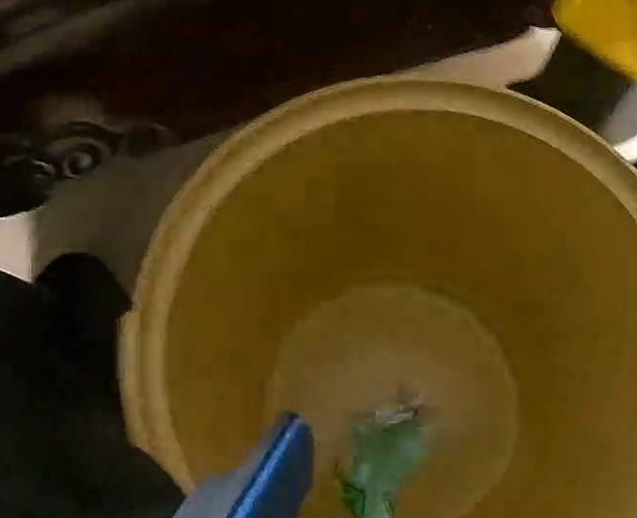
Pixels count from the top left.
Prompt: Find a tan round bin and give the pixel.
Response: (423, 201)

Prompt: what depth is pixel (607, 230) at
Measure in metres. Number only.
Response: 0.320

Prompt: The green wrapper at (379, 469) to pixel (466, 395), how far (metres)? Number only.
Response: 0.100

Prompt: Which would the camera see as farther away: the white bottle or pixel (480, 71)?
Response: White bottle not found

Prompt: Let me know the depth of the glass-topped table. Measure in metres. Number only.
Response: Glass-topped table not found

